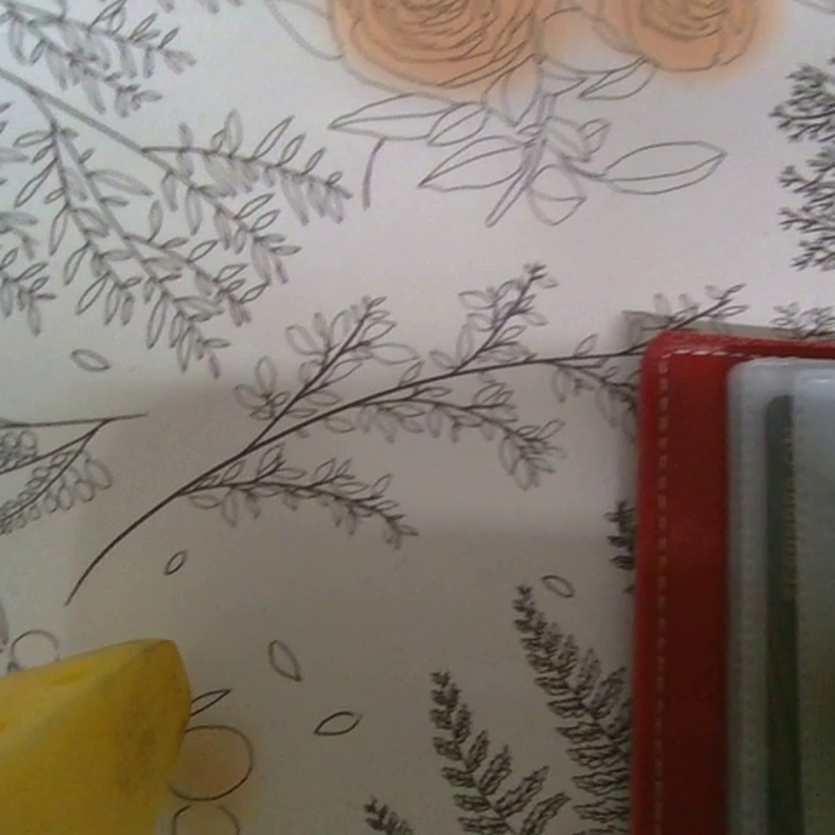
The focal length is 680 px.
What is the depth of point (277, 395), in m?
0.10
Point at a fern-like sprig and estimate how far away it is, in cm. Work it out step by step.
Pixel: (590, 700)
Edges: (557, 714), (626, 691)
Span in pixels = √((626 - 557)² + (714 - 691)²) = 73 px
True span ≈ 1.1 cm
Distance from the camera = focal length · true span / span in pixels = 680 · 1.1 / 73 = 10.2 cm
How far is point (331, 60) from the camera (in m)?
0.11
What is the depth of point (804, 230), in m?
0.11
